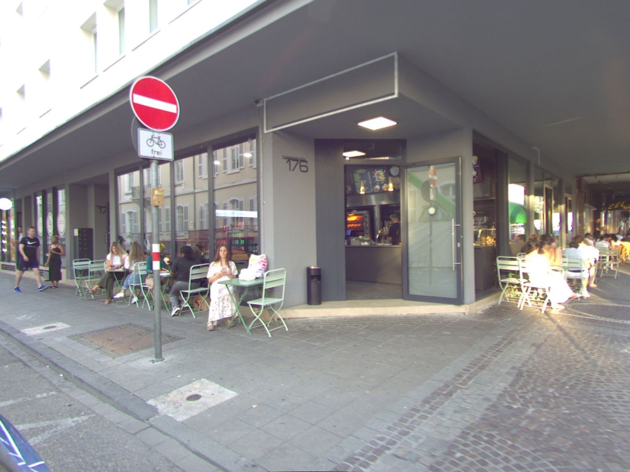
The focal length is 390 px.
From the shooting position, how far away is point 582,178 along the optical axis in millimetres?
15157

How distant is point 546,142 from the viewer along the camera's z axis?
9.56 metres

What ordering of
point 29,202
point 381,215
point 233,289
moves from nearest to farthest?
point 233,289, point 381,215, point 29,202

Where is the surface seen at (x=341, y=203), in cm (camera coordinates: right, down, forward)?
(47, -54, 681)

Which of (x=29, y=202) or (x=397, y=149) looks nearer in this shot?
(x=397, y=149)

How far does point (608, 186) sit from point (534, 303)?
15.4 meters

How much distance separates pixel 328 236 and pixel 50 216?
1150 centimetres

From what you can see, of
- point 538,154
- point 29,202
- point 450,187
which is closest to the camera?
point 450,187

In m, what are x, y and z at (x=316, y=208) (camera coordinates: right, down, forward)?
(0.03, -0.46, 6.81)

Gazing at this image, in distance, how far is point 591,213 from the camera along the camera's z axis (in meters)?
19.6

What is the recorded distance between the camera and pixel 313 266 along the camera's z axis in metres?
6.39

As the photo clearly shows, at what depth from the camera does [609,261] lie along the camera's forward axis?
11559mm

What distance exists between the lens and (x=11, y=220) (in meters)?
17.1

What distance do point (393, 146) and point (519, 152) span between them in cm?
325

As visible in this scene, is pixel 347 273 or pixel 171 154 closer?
pixel 171 154

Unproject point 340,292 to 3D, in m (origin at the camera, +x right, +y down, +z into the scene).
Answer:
(0.44, 0.95, 6.86)

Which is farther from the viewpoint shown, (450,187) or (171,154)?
(450,187)

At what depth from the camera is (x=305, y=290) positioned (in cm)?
654

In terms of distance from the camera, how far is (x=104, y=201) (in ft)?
41.0

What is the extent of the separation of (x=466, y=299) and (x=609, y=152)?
819 centimetres

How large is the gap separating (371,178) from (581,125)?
5.06 metres

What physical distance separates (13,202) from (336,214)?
53.8ft

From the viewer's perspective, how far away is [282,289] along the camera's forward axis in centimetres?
613
